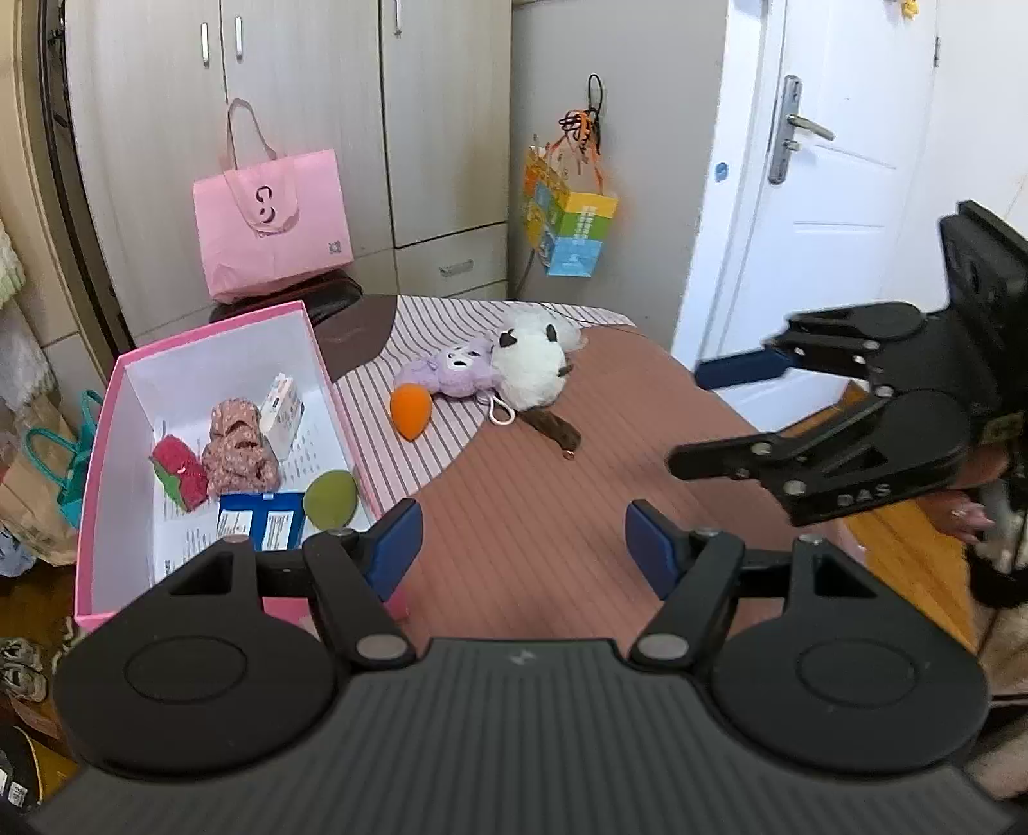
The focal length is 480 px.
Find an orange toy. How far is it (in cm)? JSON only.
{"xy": [412, 412], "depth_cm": 42.9}
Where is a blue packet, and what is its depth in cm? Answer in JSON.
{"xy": [261, 530], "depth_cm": 32.3}
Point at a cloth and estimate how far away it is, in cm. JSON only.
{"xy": [450, 492], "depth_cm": 39.5}
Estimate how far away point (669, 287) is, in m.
0.862
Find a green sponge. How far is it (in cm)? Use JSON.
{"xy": [331, 498], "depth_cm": 34.3}
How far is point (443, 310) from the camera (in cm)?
65.1
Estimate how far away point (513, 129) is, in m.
1.151
